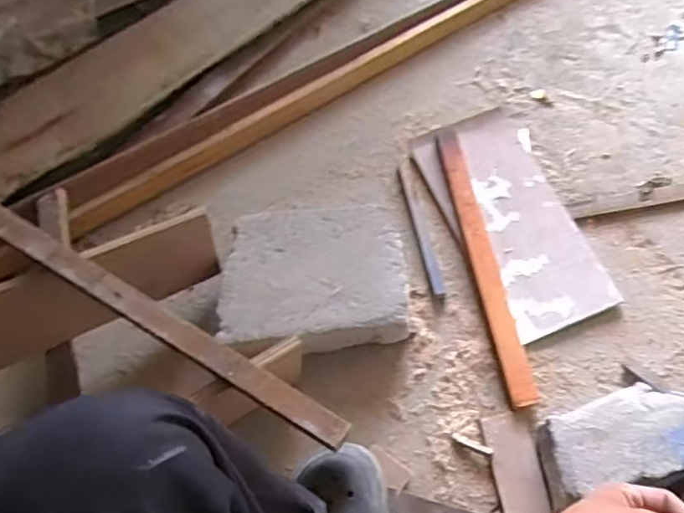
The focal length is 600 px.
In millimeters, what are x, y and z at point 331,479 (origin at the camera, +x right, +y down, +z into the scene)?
(-9, 242, 648)

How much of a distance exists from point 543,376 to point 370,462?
11.16 inches

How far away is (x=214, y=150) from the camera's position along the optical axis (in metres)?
1.037

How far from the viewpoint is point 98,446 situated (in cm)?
27.0

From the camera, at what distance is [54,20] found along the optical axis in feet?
3.854

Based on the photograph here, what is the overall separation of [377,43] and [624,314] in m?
0.686

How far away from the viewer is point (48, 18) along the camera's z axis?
118.4 centimetres

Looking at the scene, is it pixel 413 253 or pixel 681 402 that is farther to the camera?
pixel 413 253

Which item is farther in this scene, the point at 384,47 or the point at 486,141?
the point at 384,47

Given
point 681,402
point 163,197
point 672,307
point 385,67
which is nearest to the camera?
point 681,402

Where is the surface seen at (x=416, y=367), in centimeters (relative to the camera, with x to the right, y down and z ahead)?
(10.4, 15.4, 81.6)

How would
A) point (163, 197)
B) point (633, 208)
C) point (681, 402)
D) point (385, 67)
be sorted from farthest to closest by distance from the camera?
point (385, 67) > point (163, 197) > point (633, 208) > point (681, 402)

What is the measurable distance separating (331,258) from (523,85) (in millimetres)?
531

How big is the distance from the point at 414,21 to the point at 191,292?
0.673m

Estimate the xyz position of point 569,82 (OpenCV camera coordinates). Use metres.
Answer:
(0.423, -0.325, 1.075)

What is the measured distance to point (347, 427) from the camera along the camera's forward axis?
0.637 meters

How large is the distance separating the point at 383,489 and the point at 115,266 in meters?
0.404

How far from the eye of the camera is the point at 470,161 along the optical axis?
3.150 feet

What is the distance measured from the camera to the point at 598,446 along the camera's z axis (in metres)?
0.658

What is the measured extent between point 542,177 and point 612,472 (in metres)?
0.485

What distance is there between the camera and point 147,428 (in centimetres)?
28.6

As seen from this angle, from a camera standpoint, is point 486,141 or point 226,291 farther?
point 486,141

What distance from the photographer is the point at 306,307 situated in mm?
804
